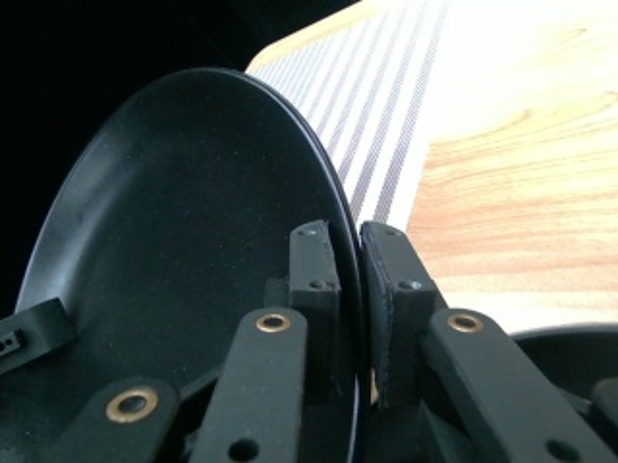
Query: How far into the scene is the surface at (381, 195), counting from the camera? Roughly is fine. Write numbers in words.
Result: two hundred seventy-one millimetres
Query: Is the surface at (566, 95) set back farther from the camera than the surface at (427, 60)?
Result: no
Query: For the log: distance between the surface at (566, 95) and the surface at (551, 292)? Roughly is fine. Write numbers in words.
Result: one hundred twenty-one millimetres
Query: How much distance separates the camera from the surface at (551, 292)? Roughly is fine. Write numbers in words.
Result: one hundred seventy-six millimetres
